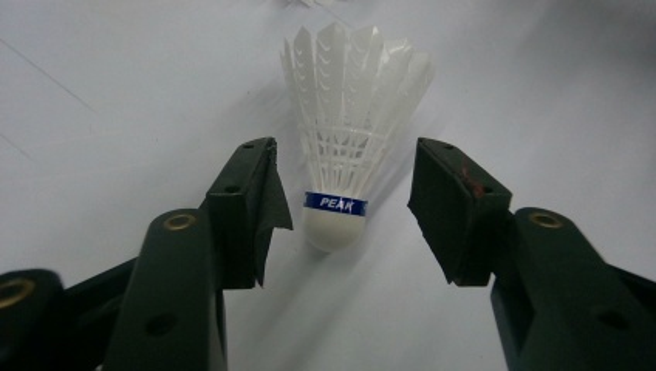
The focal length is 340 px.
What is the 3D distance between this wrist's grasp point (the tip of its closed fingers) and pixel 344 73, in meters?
0.035

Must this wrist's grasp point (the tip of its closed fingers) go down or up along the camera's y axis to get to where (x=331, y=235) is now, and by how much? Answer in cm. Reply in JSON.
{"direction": "down", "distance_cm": 2.4}

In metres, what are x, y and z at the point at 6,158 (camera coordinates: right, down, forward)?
(-0.133, -0.011, 0.138)

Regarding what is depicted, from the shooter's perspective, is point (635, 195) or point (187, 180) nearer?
point (187, 180)

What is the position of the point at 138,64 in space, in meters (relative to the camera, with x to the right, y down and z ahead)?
(-0.091, -0.058, 0.159)

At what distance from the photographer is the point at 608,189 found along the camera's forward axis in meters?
0.177

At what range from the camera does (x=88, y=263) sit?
0.131 metres

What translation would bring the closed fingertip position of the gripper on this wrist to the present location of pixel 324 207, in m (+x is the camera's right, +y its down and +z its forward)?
(-0.006, 0.013, 0.018)

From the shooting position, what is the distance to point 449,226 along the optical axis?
0.089 metres

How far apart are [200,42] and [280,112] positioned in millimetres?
55

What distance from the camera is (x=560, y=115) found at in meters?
0.186

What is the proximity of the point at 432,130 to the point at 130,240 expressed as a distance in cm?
14.7

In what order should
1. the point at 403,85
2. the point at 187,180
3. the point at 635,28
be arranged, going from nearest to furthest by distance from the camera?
the point at 403,85
the point at 187,180
the point at 635,28

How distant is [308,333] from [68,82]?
6.07 inches

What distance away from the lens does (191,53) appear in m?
0.165

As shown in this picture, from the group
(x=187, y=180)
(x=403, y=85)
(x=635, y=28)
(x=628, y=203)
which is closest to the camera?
(x=403, y=85)

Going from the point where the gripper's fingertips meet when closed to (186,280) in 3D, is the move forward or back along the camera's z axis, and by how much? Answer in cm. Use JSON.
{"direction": "back", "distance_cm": 4.8}

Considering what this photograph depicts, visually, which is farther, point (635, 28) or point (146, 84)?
point (635, 28)

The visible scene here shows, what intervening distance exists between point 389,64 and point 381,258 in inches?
3.21

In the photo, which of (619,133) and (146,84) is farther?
(619,133)

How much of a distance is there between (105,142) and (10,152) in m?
0.036

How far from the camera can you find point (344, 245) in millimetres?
131

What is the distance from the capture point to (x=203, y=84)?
161 millimetres

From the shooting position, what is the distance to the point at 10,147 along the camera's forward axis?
5.50 inches

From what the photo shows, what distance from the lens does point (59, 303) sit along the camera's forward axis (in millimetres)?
61

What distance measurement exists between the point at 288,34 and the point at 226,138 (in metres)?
0.067

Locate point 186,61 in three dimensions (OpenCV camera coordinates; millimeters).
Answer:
(-69, -61, 163)
